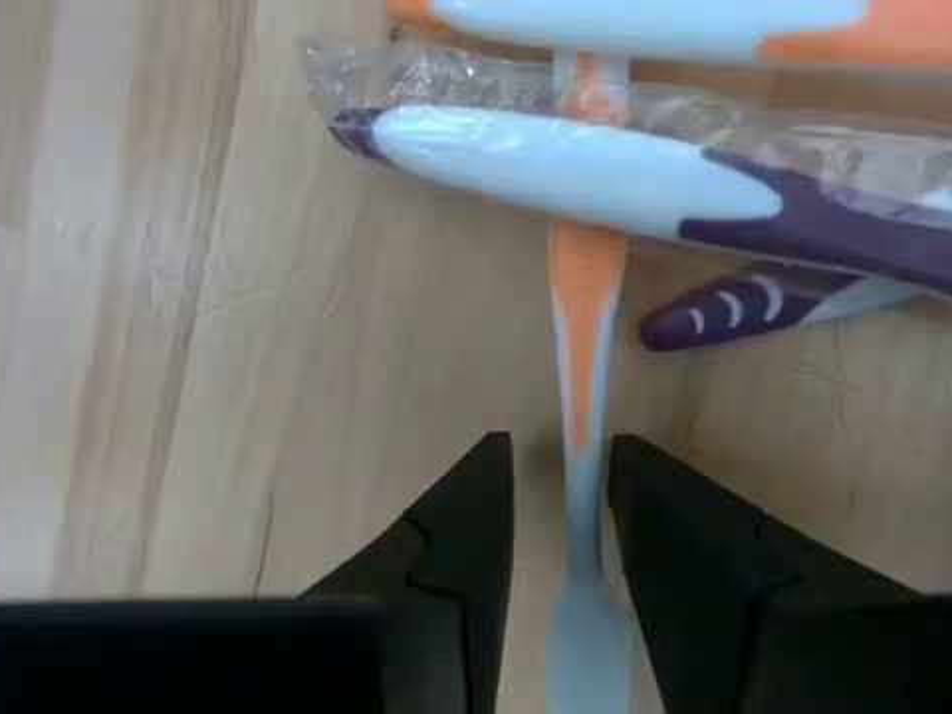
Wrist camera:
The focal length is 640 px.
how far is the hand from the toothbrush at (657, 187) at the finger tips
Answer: 0.048 metres.
